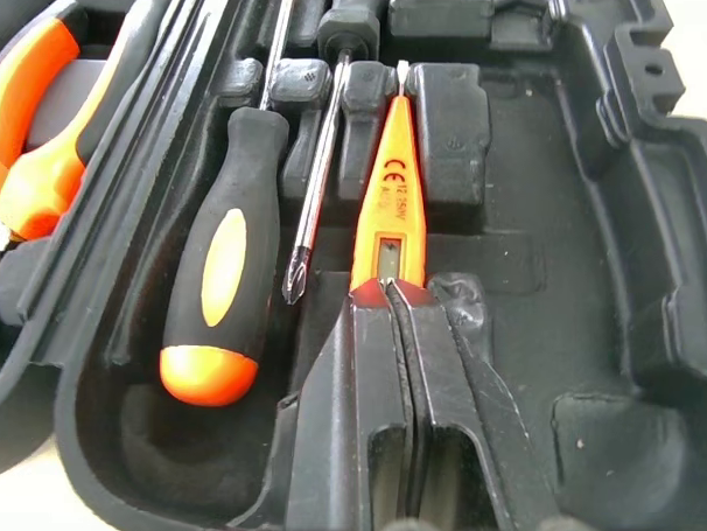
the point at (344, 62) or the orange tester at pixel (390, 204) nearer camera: The orange tester at pixel (390, 204)
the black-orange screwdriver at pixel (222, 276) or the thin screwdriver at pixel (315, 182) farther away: The thin screwdriver
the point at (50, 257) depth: 10.8 centimetres
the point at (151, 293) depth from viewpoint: 10.9 centimetres
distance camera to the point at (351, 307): 8.2 centimetres
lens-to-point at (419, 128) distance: 13.2 centimetres
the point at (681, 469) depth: 9.4 centimetres
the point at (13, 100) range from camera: 14.4 centimetres
